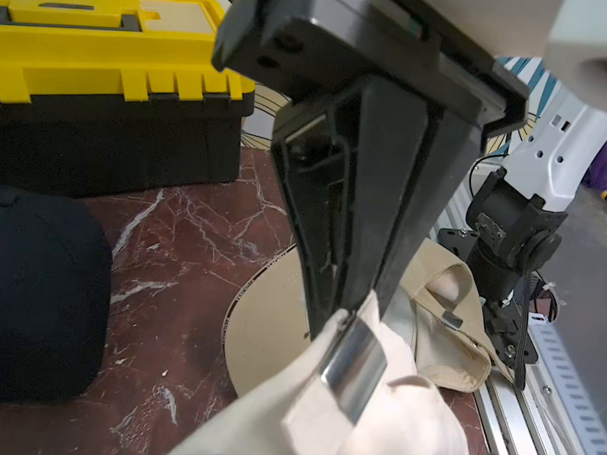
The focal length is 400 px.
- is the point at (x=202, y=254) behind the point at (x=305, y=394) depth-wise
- Yes.
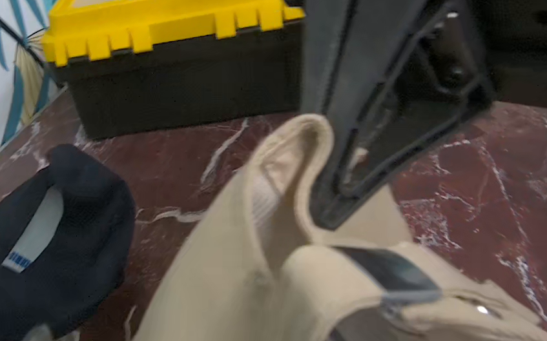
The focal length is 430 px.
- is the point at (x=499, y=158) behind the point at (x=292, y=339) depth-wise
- Yes.
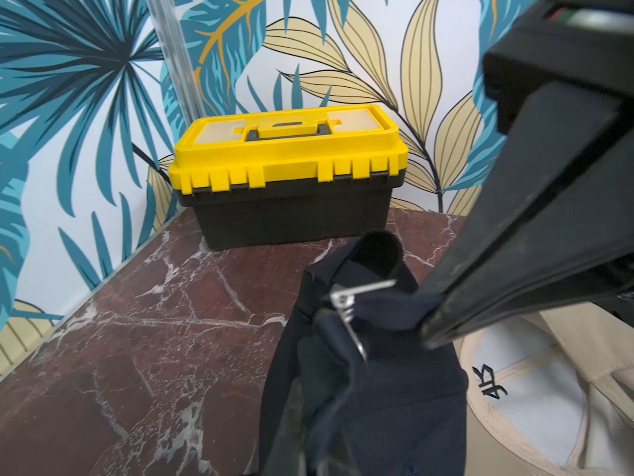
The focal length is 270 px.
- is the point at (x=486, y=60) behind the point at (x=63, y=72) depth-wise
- No.
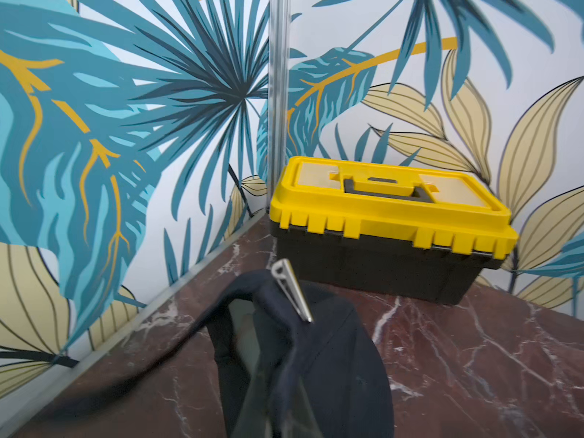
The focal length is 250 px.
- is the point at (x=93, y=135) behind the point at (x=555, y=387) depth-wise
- No.
